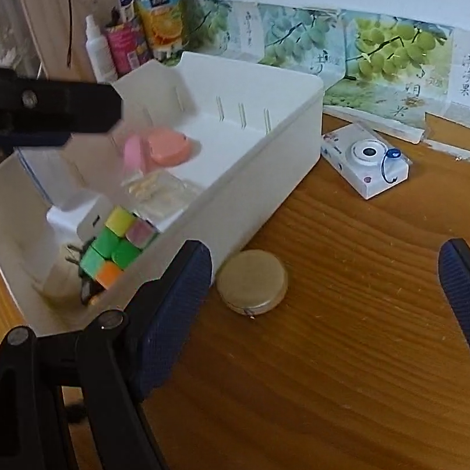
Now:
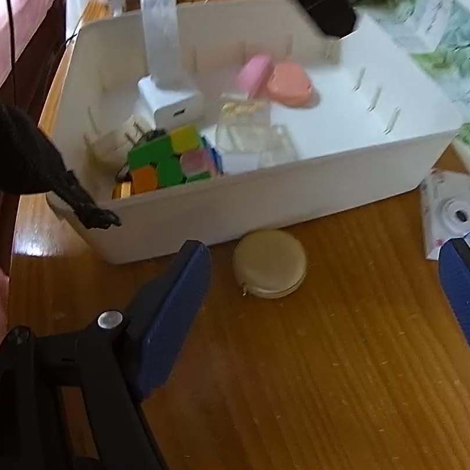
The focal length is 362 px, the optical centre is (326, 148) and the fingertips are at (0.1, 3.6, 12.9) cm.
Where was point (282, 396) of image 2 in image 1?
[349, 372]
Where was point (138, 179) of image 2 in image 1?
[103, 278]
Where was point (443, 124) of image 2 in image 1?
[307, 91]
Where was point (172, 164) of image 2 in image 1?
[124, 246]
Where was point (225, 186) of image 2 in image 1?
[173, 236]
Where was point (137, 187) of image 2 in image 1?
[106, 284]
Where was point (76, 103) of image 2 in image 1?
[9, 265]
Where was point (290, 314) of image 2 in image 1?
[298, 308]
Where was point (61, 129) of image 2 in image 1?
[15, 289]
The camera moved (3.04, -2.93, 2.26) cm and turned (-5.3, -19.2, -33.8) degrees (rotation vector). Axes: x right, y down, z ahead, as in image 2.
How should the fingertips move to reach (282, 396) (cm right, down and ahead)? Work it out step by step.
Same point in image 1: (349, 372)
Lens distortion: too large to triangulate
Depth ≈ 19.4 cm
Right of the camera ≈ -2.9 cm
Down from the camera ≈ 16.2 cm
Offset = (right, down, depth) - fingertips = (-2.9, 16.2, 19.4) - (0.1, 3.6, 12.9) = (-3.0, 12.6, 6.5) cm
Between the fingers? no
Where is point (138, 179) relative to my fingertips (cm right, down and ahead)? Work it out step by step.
Same point in image 1: (103, 278)
Lens distortion: too large to triangulate
Depth ≈ 21.4 cm
Right of the camera ≈ -12.3 cm
Down from the camera ≈ 2.1 cm
Offset = (right, down, depth) - fingertips = (-12.3, 2.1, 21.4) - (0.1, 3.6, 12.9) = (-12.4, -1.5, 8.5) cm
Between the fingers? no
